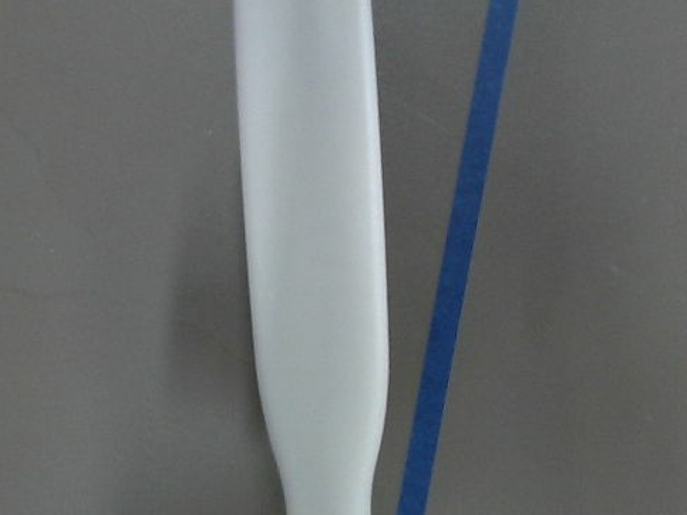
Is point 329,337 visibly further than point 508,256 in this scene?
No

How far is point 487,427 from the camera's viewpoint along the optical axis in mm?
238

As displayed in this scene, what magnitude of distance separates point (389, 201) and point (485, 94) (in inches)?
2.01

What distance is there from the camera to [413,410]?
23.7 cm

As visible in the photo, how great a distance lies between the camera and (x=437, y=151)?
0.236 metres

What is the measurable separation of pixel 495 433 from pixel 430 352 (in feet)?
0.125

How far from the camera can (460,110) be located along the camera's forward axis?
0.236 metres

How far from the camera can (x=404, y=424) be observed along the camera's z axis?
23.7 centimetres

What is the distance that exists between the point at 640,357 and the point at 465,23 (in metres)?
0.135

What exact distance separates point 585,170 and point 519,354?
0.070m

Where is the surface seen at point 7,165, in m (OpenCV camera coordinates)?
(-0.120, -0.033, 0.236)

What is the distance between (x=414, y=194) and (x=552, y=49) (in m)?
0.071

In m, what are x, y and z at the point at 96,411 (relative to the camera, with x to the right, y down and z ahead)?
(-0.090, 0.056, 0.238)

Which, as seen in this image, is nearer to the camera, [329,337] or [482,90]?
[329,337]

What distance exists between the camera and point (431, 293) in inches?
9.32

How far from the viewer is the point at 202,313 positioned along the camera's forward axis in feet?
0.777

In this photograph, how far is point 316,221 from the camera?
0.191m

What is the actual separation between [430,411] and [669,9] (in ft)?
0.547

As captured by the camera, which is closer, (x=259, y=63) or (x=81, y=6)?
(x=259, y=63)

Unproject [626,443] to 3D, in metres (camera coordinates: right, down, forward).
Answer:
(0.103, 0.068, 0.238)

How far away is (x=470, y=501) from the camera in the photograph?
0.238m
